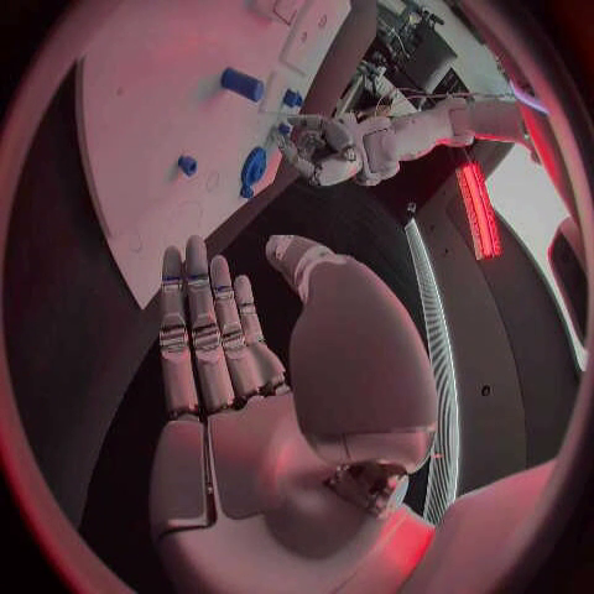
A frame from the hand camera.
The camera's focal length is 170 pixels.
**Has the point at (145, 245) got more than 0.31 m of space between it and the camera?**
no

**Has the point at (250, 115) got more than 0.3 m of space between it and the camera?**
no

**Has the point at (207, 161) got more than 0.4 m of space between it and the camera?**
no

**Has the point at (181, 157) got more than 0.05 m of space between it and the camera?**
yes

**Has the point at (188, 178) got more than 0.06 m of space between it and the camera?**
yes

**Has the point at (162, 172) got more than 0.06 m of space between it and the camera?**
yes

